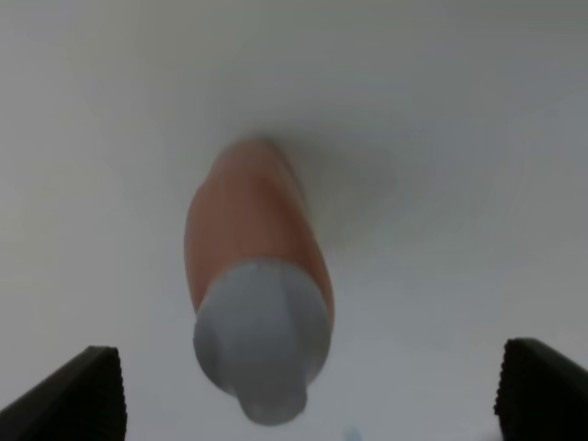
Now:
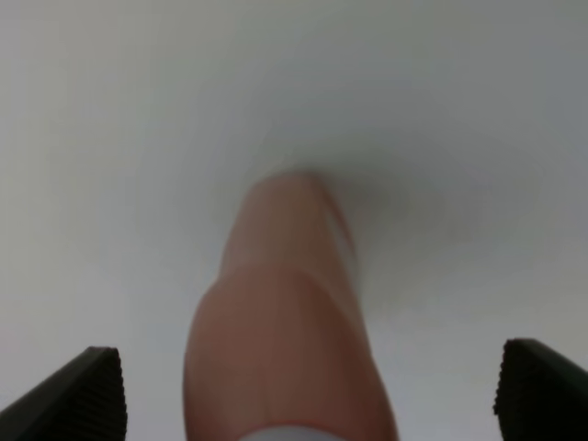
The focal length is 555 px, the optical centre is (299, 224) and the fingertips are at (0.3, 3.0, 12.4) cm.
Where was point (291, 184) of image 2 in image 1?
[251, 146]
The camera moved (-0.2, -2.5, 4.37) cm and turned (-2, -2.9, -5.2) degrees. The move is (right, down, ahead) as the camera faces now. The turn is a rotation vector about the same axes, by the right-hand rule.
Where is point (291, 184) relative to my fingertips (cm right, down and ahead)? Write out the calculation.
Same point in image 1: (251, 146)
Lens distortion: small
Corrected for the turn = (251, 146) rotated by (2, 2.9, 5.2) degrees = (287, 124)
Parallax in y = 124 - 184 = -60 px
Pixels from centre = 124 - 224 = -100 px
Depth = (focal length * move down - pixels from centre * move ahead) / parallax = (555 * (-2.5) - (-100) * 4.37) / (-60) = (-1387.5 - (-437)) / (-60) = -950.5 / (-60) = 15.8 cm
Right of the camera = (x - centre x) * depth / focal length = (291 - 299) * 15.8 / 555 = -0.2 cm
Down from the camera = (y - centre y) * depth / focal length = (184 - 224) * 15.8 / 555 = -1.1 cm
Offset = (right, down, depth) - fingertips = (-0.2, -1.1, 15.8) - (0.3, 3.0, 12.4) = (-0.5, -4.1, 3.4) cm
Would the fingertips close on that exact spot? no
